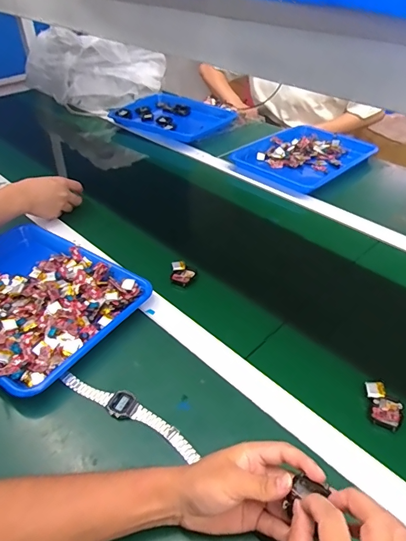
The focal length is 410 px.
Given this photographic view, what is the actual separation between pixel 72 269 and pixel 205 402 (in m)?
0.317

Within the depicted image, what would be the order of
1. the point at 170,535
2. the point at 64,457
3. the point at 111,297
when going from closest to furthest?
the point at 170,535, the point at 64,457, the point at 111,297

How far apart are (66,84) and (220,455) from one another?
1.181 metres

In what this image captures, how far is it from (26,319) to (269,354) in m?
0.351

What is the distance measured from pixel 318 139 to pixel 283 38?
81.8cm

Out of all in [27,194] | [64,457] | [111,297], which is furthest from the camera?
[27,194]

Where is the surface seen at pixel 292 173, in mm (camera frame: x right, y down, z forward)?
(209, -227, 958)

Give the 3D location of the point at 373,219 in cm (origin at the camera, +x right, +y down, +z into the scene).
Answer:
(35.2, -10.5, 84.3)

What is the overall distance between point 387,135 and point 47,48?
166.6cm

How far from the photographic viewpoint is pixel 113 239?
97.7cm

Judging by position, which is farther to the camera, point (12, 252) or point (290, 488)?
point (12, 252)

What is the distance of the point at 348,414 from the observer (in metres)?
0.498

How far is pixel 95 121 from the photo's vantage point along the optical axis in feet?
4.238

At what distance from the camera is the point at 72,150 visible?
1.528 meters

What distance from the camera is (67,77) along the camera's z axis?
1201 millimetres

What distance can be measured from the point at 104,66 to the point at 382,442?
3.965 ft

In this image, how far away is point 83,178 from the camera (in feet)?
5.496

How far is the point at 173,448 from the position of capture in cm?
46.8

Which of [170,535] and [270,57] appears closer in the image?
[270,57]

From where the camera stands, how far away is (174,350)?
0.559 metres

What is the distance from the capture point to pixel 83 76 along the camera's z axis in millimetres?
1225

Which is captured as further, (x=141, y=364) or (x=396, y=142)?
(x=396, y=142)

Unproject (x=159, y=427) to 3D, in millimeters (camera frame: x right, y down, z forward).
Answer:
(-51, 187, 486)
